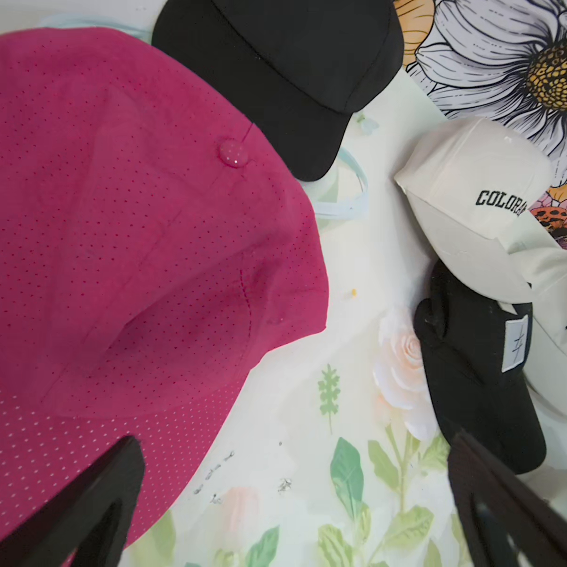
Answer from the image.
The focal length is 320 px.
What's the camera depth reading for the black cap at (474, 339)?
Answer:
299 mm.
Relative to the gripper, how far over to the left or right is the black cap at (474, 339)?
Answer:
165 mm right.
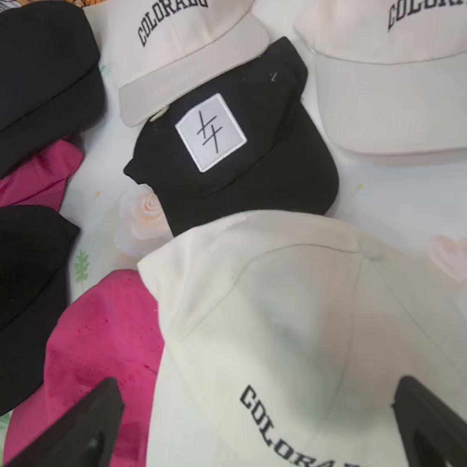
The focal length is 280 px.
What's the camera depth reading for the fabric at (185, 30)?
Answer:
298 mm.
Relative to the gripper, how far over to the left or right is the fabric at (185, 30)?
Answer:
80 mm left.
